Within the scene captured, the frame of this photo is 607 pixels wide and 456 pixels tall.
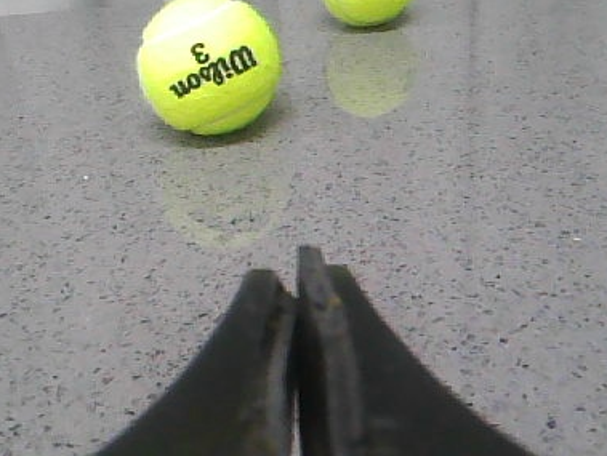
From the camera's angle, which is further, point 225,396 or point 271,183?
point 271,183

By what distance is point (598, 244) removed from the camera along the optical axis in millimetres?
270

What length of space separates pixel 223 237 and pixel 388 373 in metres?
0.211

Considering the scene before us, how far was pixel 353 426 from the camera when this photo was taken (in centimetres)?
7.7

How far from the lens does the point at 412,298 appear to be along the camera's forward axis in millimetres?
252

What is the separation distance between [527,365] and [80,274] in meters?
0.153

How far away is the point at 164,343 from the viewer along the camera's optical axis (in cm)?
24.3

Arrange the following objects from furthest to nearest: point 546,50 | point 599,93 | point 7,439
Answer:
point 546,50
point 599,93
point 7,439

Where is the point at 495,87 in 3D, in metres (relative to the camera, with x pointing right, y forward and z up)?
(0.099, 0.402, 0.073)

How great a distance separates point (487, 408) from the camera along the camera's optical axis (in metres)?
0.209

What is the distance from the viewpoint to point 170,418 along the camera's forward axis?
0.255 ft

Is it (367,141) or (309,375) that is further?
(367,141)

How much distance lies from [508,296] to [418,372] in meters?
0.169

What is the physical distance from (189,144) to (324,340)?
11.15 inches

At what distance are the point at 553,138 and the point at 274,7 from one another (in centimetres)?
29.9

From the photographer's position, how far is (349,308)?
10.5 cm

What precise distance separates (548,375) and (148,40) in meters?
0.226

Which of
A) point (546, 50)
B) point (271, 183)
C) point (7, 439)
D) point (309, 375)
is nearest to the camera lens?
point (309, 375)

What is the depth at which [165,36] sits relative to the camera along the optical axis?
0.342m

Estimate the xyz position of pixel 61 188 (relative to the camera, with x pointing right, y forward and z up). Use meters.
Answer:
(-0.105, 0.340, 0.017)

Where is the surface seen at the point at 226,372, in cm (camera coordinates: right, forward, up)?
(-0.8, 8.7, -1.5)

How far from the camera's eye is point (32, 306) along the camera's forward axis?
0.872ft
